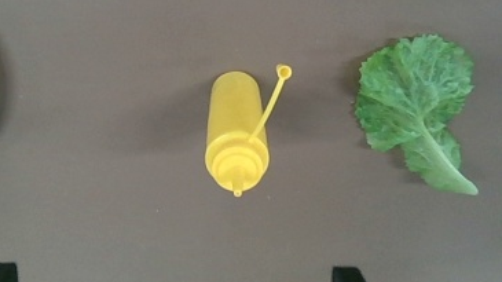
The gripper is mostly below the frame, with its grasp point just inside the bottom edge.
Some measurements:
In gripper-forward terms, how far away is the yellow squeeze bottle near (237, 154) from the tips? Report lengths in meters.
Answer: That'd be 0.217 m.
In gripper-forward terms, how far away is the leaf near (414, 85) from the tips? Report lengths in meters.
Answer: That'd be 0.335 m.
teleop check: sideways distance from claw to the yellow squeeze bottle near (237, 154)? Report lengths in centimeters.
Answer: Looks like 2.9 cm to the right.
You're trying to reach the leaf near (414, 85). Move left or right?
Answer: Should be right.
